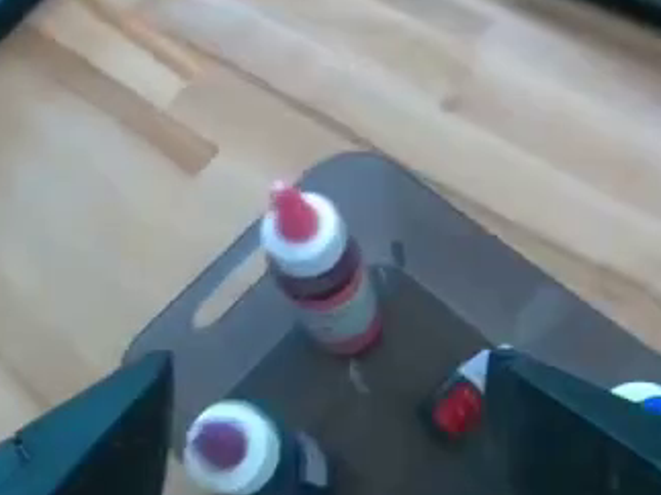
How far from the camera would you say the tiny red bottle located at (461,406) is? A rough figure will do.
11 inches
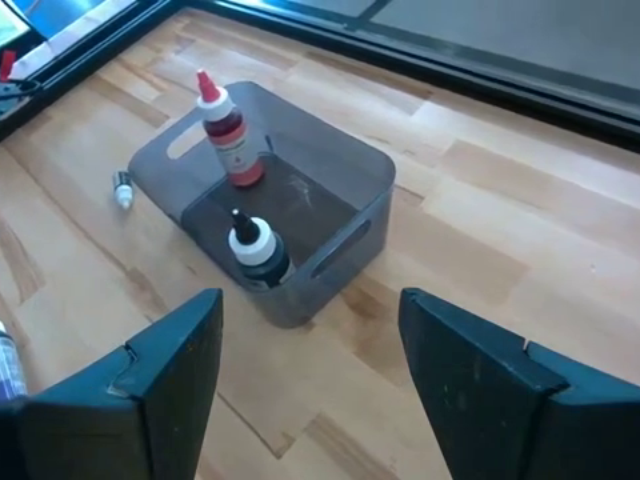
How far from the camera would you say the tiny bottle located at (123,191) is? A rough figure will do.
17 inches
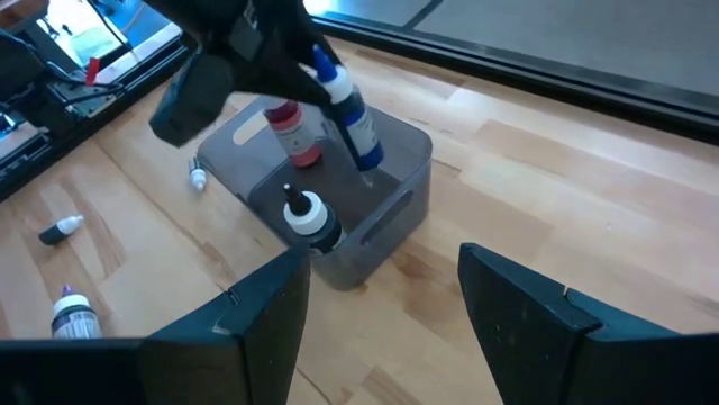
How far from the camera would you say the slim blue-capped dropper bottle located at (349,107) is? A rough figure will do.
11 inches
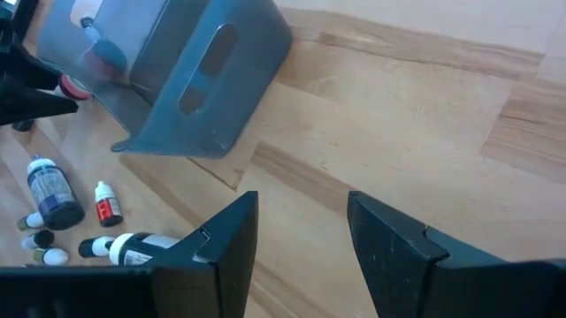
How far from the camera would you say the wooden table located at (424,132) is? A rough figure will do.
6 inches
